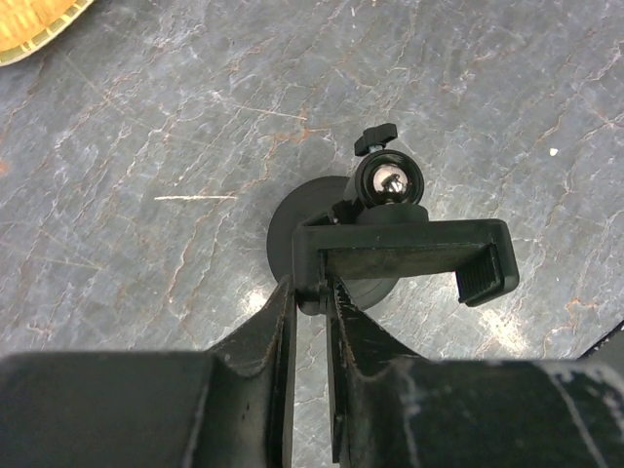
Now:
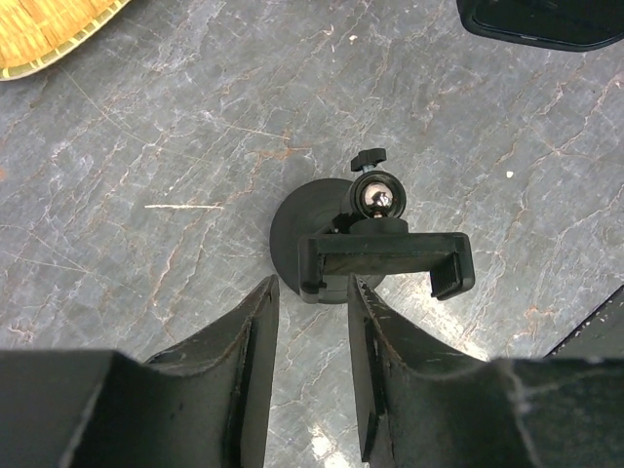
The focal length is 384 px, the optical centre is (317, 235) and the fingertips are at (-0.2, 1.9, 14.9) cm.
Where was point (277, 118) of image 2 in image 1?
[292, 96]
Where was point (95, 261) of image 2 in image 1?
[106, 258]
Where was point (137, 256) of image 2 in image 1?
[150, 252]
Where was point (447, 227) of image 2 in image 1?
[480, 213]
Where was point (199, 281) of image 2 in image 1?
[215, 276]
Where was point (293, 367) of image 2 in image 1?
[316, 364]
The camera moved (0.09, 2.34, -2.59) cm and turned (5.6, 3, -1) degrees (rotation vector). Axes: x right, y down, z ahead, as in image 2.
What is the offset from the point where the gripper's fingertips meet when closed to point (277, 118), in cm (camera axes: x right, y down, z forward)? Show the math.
Same point in image 1: (292, 96)
Lens distortion: small
Corrected for the turn = (292, 96) rotated by (-5.6, -3, 1) degrees = (275, 136)
Parallax in y = 136 - 118 = 18 px
Pixels from centre = 136 - 235 = -99 px
Depth = (focal length * move down - pixels from centre * move ahead) / parallax = (384 * 2.34 - (-99) * (-2.59)) / 18 = (898.56 - 256.41) / 18 = 642.15 / 18 = 35.7 cm
Right of the camera = (x - centre x) * depth / focal length = (277 - 317) * 35.7 / 384 = -3.7 cm
Down from the camera = (y - centre y) * depth / focal length = (118 - 235) * 35.7 / 384 = -10.9 cm
Offset = (right, down, depth) - fingertips = (-3.7, -10.9, 35.7) - (-0.2, 1.9, 14.9) = (-3.5, -12.8, 20.8) cm
If I closed now, would that point be between the fingertips? no
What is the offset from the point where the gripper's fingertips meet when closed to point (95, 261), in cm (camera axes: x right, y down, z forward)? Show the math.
Same point in image 1: (106, 258)
Lens distortion: small
Corrected for the turn = (106, 258) rotated by (-5.6, -3, 1) degrees = (76, 293)
Parallax in y = 293 - 261 = 32 px
Pixels from centre = 293 - 235 = 58 px
Depth = (focal length * move down - pixels from centre * move ahead) / parallax = (384 * 2.34 - 58 * (-2.59)) / 32 = (898.56 - (-150.22)) / 32 = 1048.78 / 32 = 32.8 cm
Right of the camera: about -19.2 cm
Down from the camera: about 2.3 cm
Offset = (right, down, depth) - fingertips = (-19.2, 2.3, 32.8) - (-0.2, 1.9, 14.9) = (-19.0, 0.4, 17.9) cm
If I closed now, would that point be between the fingertips? no
